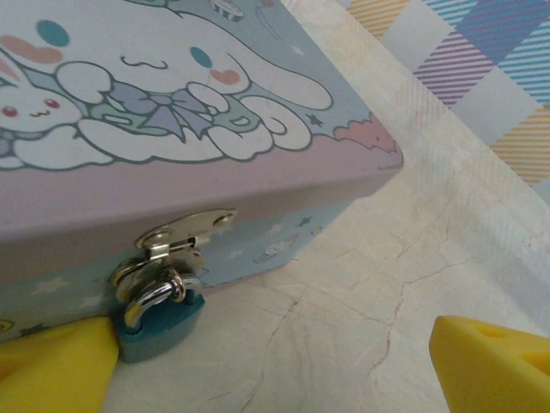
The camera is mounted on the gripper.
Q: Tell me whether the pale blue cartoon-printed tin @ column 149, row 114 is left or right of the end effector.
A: Left.
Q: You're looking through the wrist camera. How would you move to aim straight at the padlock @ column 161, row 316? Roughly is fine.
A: 3 centimeters left / 0 centimeters up.
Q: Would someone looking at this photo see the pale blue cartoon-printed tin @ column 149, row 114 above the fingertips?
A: Yes.
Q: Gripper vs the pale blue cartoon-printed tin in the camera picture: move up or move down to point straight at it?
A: Up.
